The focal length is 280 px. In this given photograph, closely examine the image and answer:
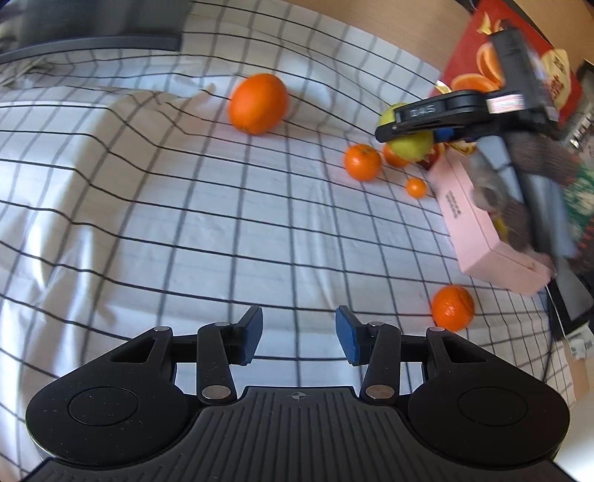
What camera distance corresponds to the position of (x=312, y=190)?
294 millimetres

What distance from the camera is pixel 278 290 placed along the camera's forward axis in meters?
0.209

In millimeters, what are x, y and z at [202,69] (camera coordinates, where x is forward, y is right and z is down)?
(312, -130, -241)

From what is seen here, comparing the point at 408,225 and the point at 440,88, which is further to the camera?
the point at 440,88

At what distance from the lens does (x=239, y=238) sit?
22.5cm

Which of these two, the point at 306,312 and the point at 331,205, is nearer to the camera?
the point at 306,312

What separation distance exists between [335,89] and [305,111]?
0.194 feet

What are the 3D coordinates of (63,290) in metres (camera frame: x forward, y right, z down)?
(0.139, -0.160, 0.032)

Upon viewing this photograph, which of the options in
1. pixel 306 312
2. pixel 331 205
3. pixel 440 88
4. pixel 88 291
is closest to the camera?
pixel 88 291

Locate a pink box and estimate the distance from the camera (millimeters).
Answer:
(479, 226), 287 millimeters

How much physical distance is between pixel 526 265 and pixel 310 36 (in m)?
0.459

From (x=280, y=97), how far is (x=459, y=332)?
0.326m

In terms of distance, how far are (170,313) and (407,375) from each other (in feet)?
0.616

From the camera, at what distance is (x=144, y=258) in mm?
185

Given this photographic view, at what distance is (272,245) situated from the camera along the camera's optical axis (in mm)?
233

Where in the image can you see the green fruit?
(414, 147)

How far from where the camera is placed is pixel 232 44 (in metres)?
0.306

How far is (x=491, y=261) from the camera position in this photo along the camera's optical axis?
27.9cm

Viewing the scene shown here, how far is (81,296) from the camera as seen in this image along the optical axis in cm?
14.4

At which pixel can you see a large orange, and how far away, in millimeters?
[257, 104], 280 millimeters
